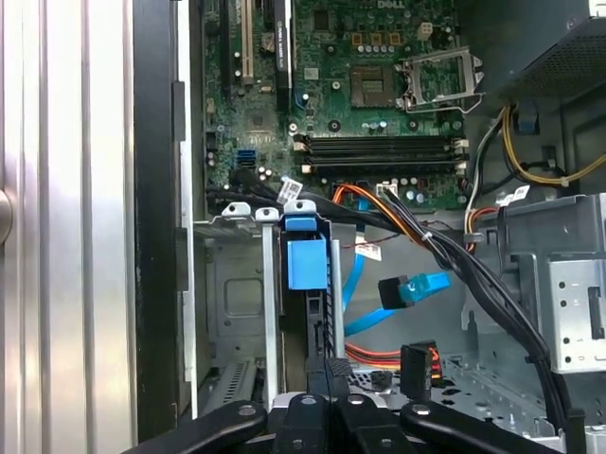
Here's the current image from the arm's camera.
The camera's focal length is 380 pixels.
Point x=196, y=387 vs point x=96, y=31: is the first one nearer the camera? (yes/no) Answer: yes
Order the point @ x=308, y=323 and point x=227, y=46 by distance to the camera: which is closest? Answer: point @ x=308, y=323
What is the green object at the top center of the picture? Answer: A computer motherboard
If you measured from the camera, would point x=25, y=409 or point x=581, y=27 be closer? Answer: point x=581, y=27
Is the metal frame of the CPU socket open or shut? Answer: Open
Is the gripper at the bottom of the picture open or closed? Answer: The gripper looks closed, with its fingers together.
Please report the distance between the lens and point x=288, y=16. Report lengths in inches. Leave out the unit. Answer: 11.2
